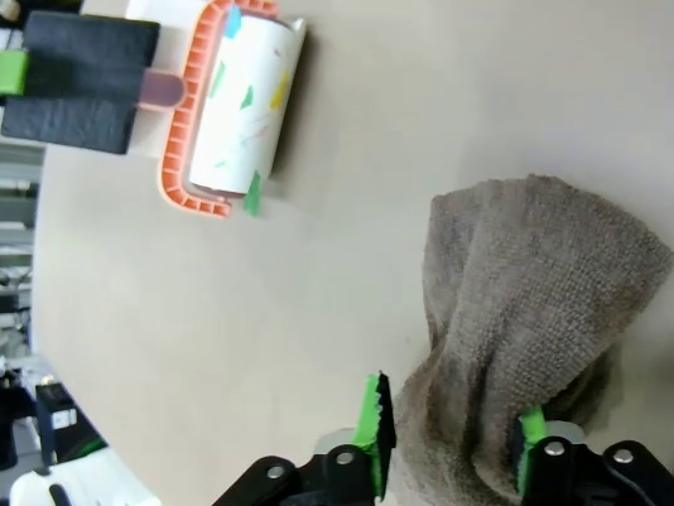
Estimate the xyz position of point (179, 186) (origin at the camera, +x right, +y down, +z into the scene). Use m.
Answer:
(-0.089, -0.038, 0.248)

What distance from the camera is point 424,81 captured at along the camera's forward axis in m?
0.232

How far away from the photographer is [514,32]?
0.202 m

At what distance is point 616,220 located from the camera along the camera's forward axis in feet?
0.391

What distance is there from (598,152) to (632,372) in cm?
10.1

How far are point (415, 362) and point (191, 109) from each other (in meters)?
0.184

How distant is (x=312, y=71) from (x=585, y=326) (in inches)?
8.98

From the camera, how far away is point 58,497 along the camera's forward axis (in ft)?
1.546

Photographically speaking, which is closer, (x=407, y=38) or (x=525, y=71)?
(x=525, y=71)

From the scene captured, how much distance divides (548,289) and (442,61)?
155 millimetres

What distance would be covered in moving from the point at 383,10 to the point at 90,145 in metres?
0.182

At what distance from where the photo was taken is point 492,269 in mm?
133

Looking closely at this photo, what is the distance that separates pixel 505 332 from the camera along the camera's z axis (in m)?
0.122

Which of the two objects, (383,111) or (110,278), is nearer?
(383,111)

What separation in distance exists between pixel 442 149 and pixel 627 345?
131mm

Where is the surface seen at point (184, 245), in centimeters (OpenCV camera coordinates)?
(-12.0, -0.6, 35.1)

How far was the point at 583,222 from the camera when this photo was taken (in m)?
0.123

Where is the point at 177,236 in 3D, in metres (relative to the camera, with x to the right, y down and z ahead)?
(-0.128, -0.014, 0.356)

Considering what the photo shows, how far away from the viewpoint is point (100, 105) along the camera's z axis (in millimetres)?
214

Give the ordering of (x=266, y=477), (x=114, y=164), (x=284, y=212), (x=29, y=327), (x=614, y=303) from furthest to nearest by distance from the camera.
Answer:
(x=29, y=327) → (x=114, y=164) → (x=284, y=212) → (x=614, y=303) → (x=266, y=477)

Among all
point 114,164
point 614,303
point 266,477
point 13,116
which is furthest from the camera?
point 114,164

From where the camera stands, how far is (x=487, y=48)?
0.691 ft

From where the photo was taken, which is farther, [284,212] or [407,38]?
[284,212]
